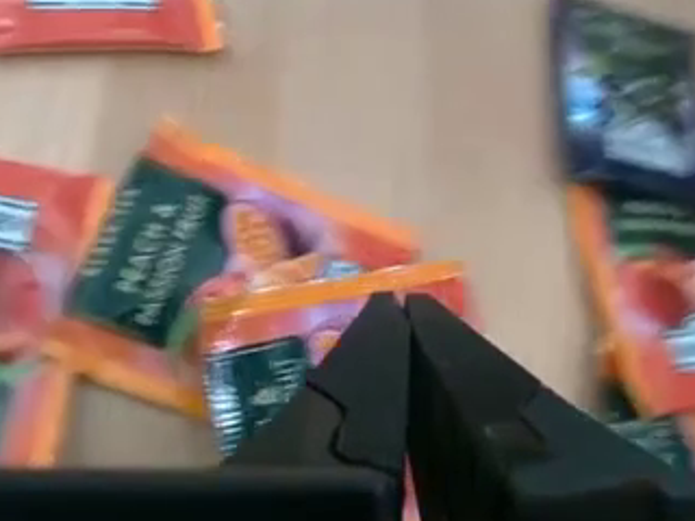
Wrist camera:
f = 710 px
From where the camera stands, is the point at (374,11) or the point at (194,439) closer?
the point at (194,439)

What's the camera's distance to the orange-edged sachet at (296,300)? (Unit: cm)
16.6 cm

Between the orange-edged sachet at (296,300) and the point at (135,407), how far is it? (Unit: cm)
4.3 cm

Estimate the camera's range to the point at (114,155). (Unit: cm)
17.6 cm

